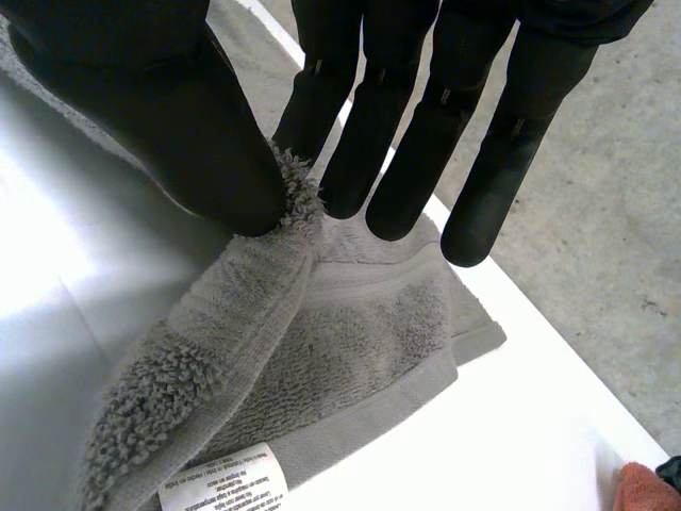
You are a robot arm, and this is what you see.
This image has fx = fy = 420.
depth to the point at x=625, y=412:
0.527 m.
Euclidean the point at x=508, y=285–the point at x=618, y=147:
0.214 m.
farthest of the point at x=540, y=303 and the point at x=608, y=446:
The point at x=540, y=303.
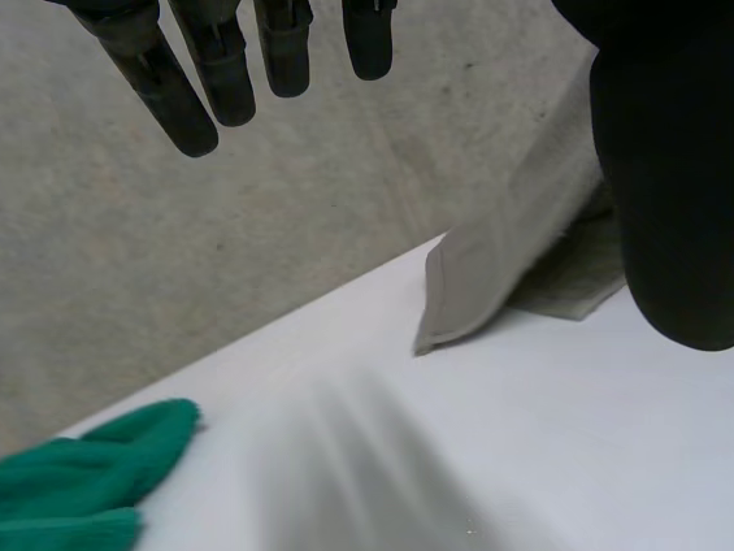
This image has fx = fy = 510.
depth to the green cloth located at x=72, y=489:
0.324 m.
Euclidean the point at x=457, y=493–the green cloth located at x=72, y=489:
0.242 m.
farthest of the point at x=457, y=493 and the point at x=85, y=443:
The point at x=85, y=443.
